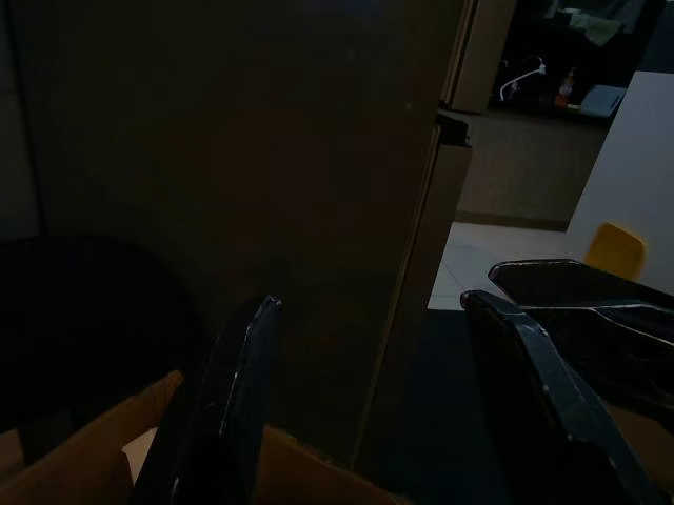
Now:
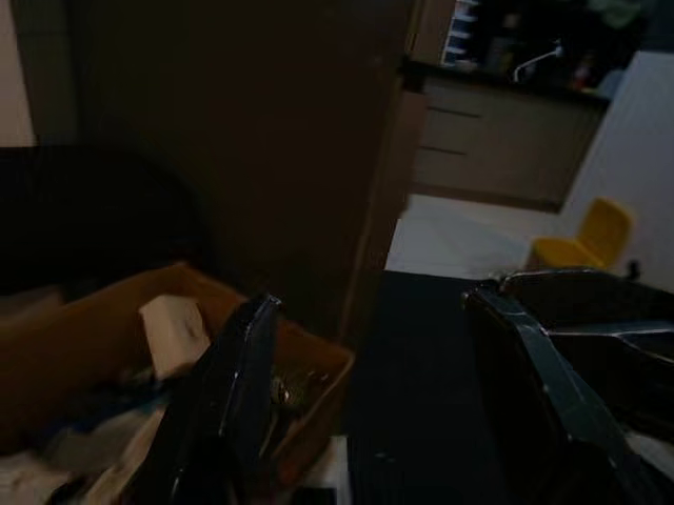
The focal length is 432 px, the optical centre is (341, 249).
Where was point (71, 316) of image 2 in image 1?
[24, 491]
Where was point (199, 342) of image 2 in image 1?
hidden
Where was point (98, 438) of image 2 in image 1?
out of view
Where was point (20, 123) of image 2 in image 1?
out of view
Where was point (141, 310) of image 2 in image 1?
[125, 449]
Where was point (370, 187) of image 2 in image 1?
[398, 252]
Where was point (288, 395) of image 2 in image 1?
out of view
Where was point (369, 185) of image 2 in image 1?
[397, 250]
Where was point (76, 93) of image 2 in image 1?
[30, 161]
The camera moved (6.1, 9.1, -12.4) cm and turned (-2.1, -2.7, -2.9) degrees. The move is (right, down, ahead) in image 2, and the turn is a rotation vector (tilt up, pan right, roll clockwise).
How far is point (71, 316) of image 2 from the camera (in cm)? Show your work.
In image 1: (24, 491)
Lens distortion: small
With the camera's turn undone = (24, 491) rotated by (2.1, 2.7, 2.9) degrees = (49, 448)
Shift in y = 448 - 316 = 132 px
Pixels from centre = 448 - 249 = 199 px
Depth = (focal length * move down - pixels from centre * move ahead) / shift = (432 * 9.1 - 199 * (-12.4)) / 132 = (3931.2 - (-2467.6)) / 132 = 6398.8 / 132 = 48.5 cm
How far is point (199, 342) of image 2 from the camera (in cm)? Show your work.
In image 1: hidden, so can't triangulate
Estimated depth: about 56.2 cm
